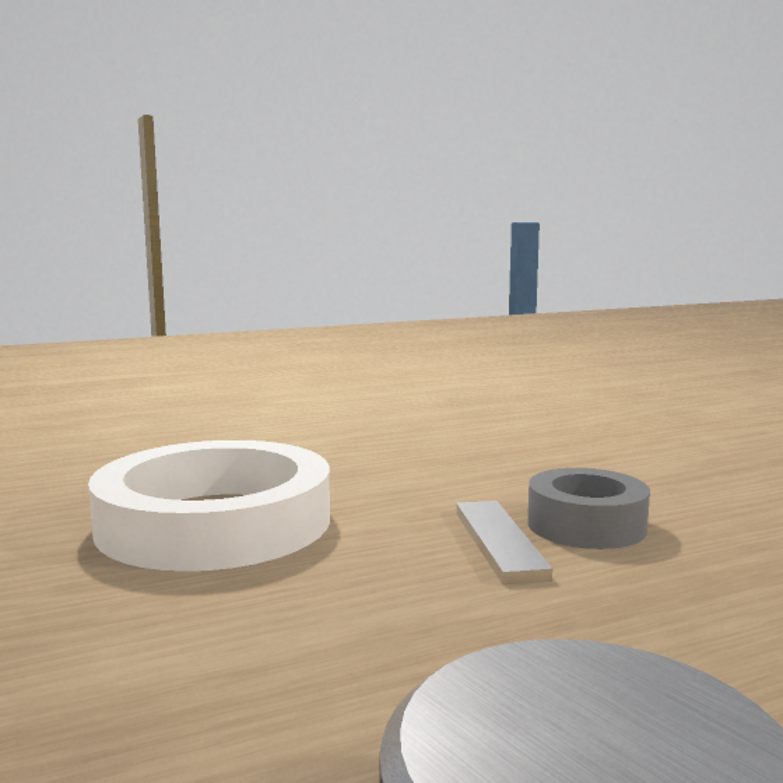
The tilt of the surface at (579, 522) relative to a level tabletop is 90 degrees.
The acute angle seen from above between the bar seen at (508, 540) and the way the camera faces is 9 degrees.
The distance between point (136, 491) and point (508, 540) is 17.0 cm.
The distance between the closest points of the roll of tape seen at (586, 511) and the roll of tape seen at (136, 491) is 8.9 cm.
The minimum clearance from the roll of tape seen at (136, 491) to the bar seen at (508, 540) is 5.8 cm.
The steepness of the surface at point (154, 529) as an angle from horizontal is 90 degrees.
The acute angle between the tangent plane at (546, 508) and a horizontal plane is 90 degrees.
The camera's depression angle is 12 degrees.
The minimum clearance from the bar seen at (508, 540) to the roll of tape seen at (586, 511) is 0.9 cm.
